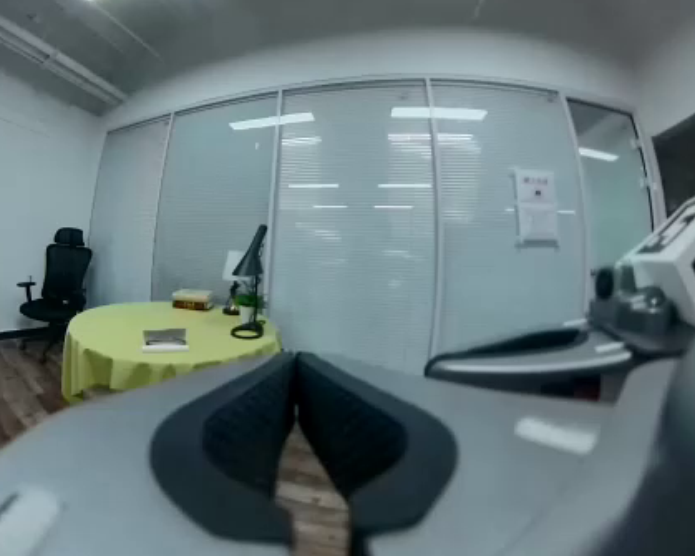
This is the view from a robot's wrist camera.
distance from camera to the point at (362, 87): 151.5 cm
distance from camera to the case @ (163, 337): 76.1 cm
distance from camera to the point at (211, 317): 124.3 cm
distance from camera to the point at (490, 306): 156.7 cm
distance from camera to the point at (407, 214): 156.3 cm
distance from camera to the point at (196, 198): 163.6 cm
